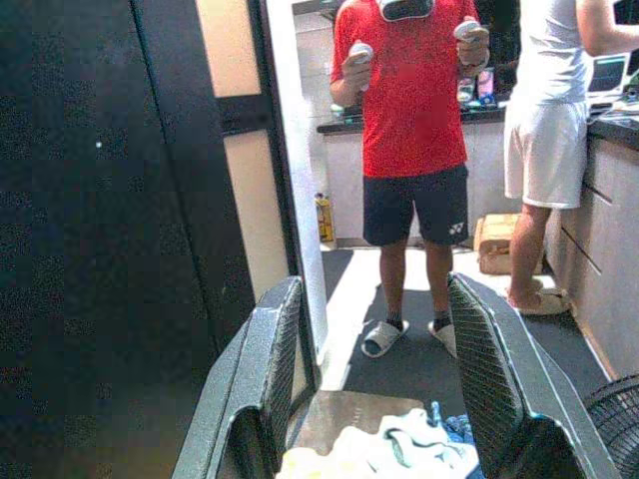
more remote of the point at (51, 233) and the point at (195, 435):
The point at (51, 233)
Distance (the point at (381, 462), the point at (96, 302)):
0.327 meters
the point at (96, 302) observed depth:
0.292 meters
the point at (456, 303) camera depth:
0.103 meters
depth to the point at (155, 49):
0.348 meters
